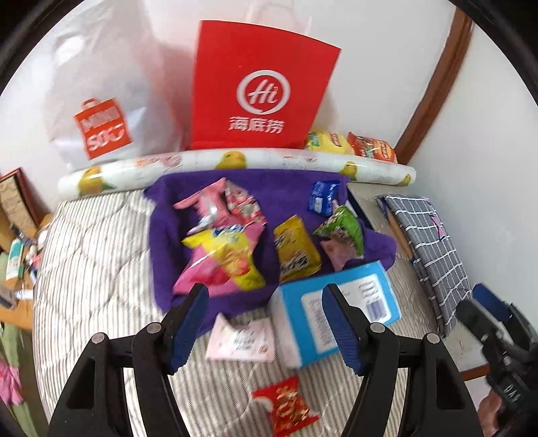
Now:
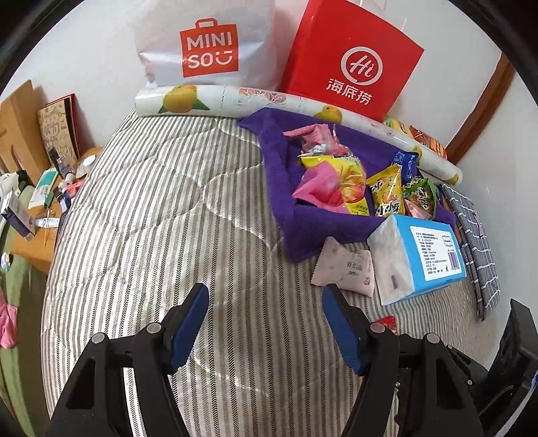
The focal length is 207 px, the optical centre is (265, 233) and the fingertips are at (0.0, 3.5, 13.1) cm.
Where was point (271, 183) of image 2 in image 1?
[155, 278]
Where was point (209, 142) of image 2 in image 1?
[119, 225]
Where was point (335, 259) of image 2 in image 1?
[224, 337]
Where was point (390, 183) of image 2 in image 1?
[291, 238]
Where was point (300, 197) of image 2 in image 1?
[178, 290]
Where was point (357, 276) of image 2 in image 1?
[248, 349]
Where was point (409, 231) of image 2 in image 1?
[299, 303]
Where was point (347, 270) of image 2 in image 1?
[235, 346]
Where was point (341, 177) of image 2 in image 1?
[218, 258]
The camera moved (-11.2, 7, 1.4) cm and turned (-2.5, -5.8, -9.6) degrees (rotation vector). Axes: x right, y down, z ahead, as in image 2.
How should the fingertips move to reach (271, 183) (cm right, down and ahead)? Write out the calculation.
Match in image 1: (155, 278)
Lens distortion: too large to triangulate
Depth ≈ 19.5 cm
Right of the camera = (x − centre x) × depth ÷ focal length = (271 − 265) × 19.5 ÷ 207 = 0.6 cm
Down from the camera = (y − centre y) × depth ÷ focal length = (183 − 233) × 19.5 ÷ 207 = -4.7 cm
Offset = (right, down, depth) − fingertips = (0.6, -4.7, 19.5) − (0.0, 3.5, 13.1) = (0.6, -8.2, 6.4) cm
Would the fingertips close on that exact spot? no
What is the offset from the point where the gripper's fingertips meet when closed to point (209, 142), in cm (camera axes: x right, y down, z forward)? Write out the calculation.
Match in image 1: (119, 225)
Lens distortion: too large to triangulate
Depth ≈ 26.7 cm
Right of the camera ≈ -7.9 cm
Down from the camera ≈ -13.0 cm
Offset = (right, down, depth) − fingertips = (-7.9, -13.0, 26.7) − (0.0, 3.5, 13.1) = (-7.9, -16.5, 13.6) cm
Would the fingertips close on that exact spot? no
